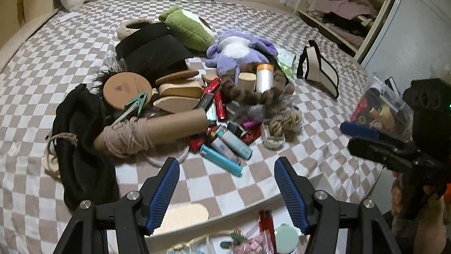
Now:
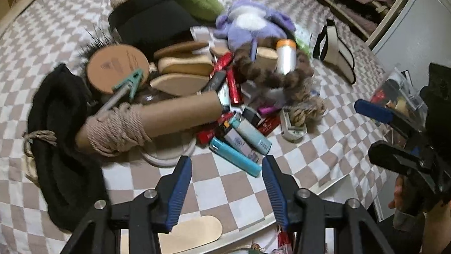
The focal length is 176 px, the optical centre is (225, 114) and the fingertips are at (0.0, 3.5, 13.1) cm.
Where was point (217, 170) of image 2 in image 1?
[206, 170]
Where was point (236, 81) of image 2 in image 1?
[222, 101]
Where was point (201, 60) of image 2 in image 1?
[193, 85]
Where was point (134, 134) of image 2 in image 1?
[141, 140]
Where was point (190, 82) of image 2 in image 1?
[184, 102]
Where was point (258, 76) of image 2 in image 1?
[238, 96]
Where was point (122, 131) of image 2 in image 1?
[132, 137]
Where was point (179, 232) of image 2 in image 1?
[174, 218]
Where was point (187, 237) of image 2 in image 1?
[180, 221]
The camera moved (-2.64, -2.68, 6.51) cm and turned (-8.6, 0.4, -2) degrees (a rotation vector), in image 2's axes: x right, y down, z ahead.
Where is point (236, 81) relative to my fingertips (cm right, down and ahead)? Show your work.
Match in image 1: (222, 101)
Lens distortion: small
Without the rotation = (222, 101) rotated by (8.6, -0.4, 2) degrees = (222, 74)
Disparity in x = 222 − 236 = -14 px
Pixels from centre = 222 − 225 = -3 px
Depth = (focal length × move right − pixels from centre × move ahead) / disparity = (176 × (-2.64) − (-3) × 6.51) / (-14) = (-464.64 − (-19.53)) / (-14) = -445.11 / (-14) = 31.8 cm
Right of the camera = (x − centre x) × depth / focal length = (236 − 225) × 31.8 / 176 = 2.0 cm
Down from the camera = (y − centre y) × depth / focal length = (81 − 114) × 31.8 / 176 = -6.0 cm
From the fingertips = (right, down, depth) − fingertips = (2.0, -6.0, 31.8) − (0.0, 3.5, 13.1) = (2.0, -9.5, 18.7) cm
Between the fingers? no
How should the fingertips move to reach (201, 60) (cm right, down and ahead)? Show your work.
Match in image 1: (193, 85)
Lens distortion: small
Without the rotation = (193, 85) rotated by (8.6, -0.4, 2) degrees = (192, 56)
Disparity in x = 192 − 201 = -9 px, too small to triangulate
Depth ≈ 27.0 cm
Right of the camera ≈ -3.8 cm
Down from the camera ≈ -8.6 cm
From the fingertips = (right, down, depth) − fingertips = (-3.8, -8.6, 27.0) − (0.0, 3.5, 13.1) = (-3.8, -12.1, 13.9) cm
Between the fingers? no
